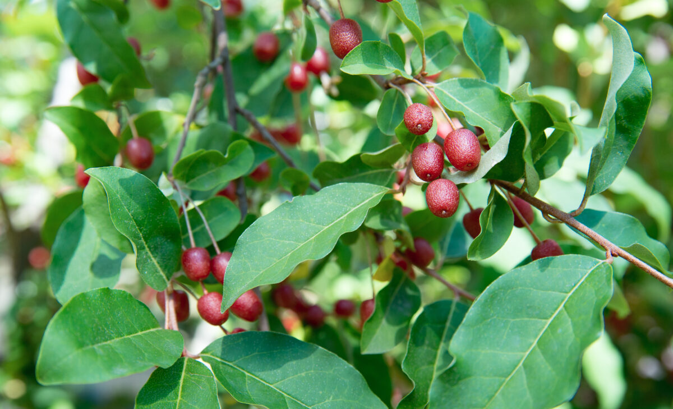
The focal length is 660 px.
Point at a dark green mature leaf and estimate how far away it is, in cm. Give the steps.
Pixel: (296, 235)
Edges: (223, 286), (385, 187)
Span in pixels = sqrt((385 - 223)^2 + (286 - 187)^2) = 190 px
Actual span ≈ 6.2 cm
Depth = focal length * actual span / span in pixels = 660 * 6.2 / 190 = 21.5 cm
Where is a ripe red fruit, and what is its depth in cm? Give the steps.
Pixel: (463, 149)
Edges: (455, 131), (471, 169)
Span in pixels = sqrt((471 - 455)^2 + (169 - 131)^2) = 41 px
Actual span ≈ 1.3 cm
Depth = focal length * actual span / span in pixels = 660 * 1.3 / 41 = 20.9 cm
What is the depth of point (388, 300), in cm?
26.2
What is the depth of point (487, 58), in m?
0.26
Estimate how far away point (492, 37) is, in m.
0.27
